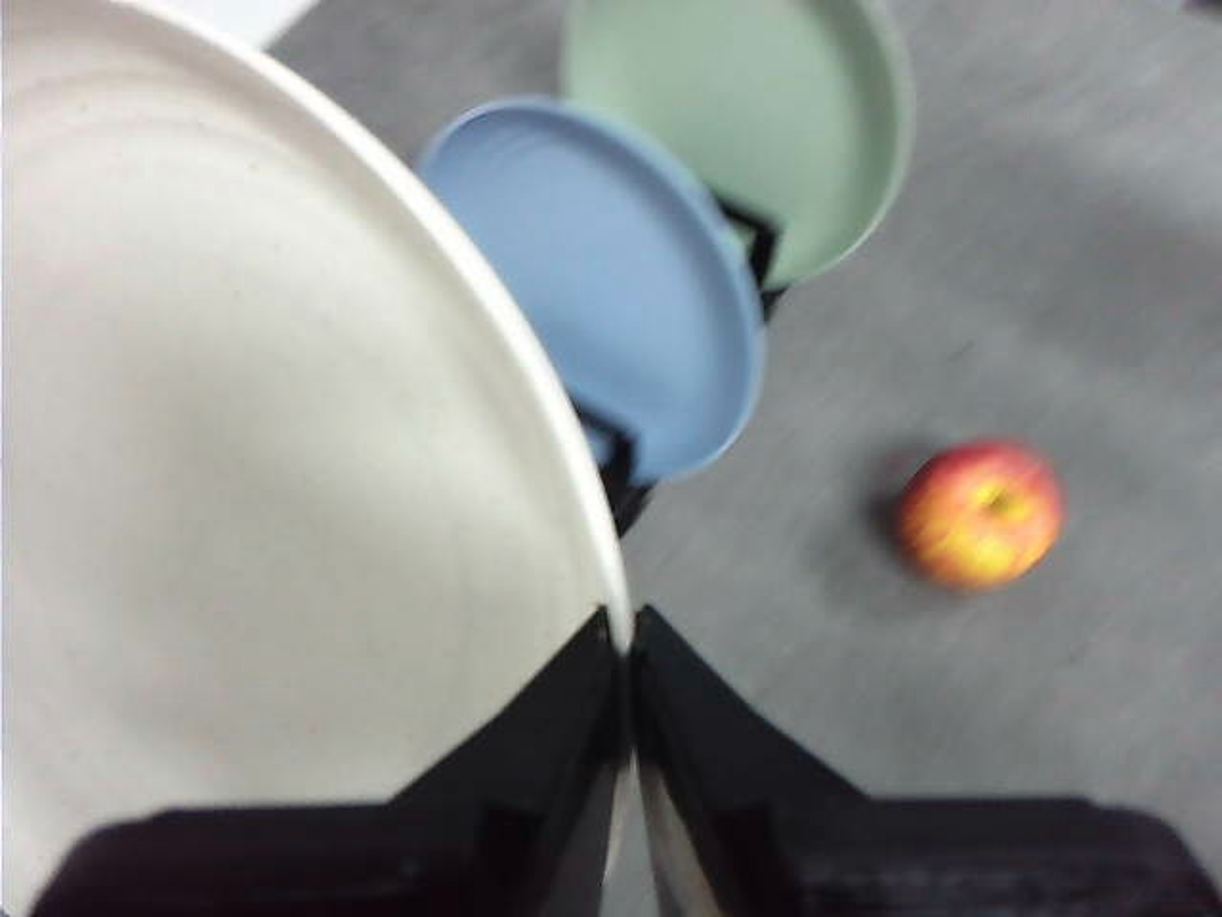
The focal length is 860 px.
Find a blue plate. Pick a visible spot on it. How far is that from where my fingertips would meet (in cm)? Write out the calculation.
Where the fingertips would meet: at (624, 635), depth ~ 13.3 cm
Blue plate: at (608, 243), depth ~ 41.4 cm
Forward = object depth - fingertip depth = 41.4 - 13.3 = 28.1 cm
Right of the fingertips ~ -0.8 cm
Down from the fingertips ~ -13.1 cm
Total distance = sqrt(forward**2 + right**2 + down**2) = sqrt(28.1**2 + (-0.8)**2 + (-13.1)**2) = 31.0 cm
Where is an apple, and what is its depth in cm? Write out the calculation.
Position in the image: (982, 511)
Opposite edges: (928, 461), (1032, 565)
Size in the image = sqrt((1032 - 928)**2 + (565 - 461)**2) = 147 px
Physical size ~ 6.8 cm
Depth = focal length * physical size / size in the image = 860 * 6.8 / 147 = 39.8 cm
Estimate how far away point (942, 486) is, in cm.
42.0
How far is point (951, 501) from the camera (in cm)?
41.7
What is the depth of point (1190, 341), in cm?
51.9
